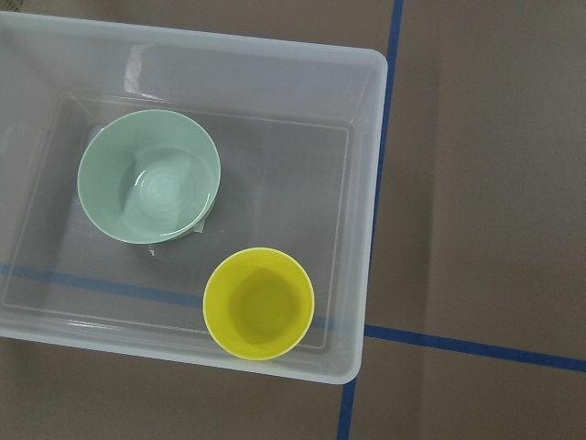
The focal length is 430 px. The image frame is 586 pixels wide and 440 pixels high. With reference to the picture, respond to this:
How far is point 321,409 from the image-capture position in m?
0.352

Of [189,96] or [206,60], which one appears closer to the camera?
[206,60]

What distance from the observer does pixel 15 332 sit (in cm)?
28.9

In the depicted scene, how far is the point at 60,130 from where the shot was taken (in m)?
0.417

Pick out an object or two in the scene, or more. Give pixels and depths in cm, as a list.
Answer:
- box (228, 55): 34.4 cm
- cup (259, 304): 37.0 cm

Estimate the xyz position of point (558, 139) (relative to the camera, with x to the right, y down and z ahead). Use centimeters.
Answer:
(25.6, -8.0, 41.0)

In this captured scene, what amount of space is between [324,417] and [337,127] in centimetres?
26.1

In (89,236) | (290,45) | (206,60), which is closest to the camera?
(290,45)

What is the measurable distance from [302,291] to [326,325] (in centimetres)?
5.9

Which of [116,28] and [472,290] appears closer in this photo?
[116,28]

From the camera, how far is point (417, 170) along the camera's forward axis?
40.3cm

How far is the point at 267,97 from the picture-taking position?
393 millimetres

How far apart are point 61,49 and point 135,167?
0.378 ft

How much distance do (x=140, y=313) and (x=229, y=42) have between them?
0.782 feet

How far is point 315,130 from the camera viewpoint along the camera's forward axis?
16.30 inches

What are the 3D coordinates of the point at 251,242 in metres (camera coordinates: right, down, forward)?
(-0.038, 0.018, 0.388)

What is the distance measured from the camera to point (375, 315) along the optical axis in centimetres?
37.1

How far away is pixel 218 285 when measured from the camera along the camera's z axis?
315 mm
